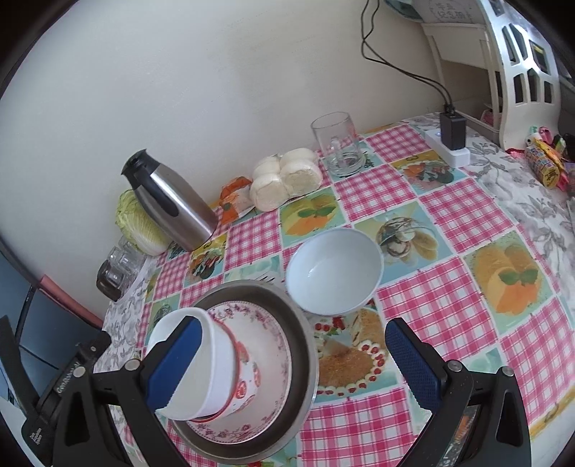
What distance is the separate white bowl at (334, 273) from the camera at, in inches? 10.8in
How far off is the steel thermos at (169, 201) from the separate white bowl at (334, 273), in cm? 34.0cm
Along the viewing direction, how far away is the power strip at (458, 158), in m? 0.290m
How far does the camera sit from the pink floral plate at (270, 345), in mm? 242mm
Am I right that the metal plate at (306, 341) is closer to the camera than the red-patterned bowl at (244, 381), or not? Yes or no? no
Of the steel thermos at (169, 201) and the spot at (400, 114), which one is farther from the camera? the spot at (400, 114)
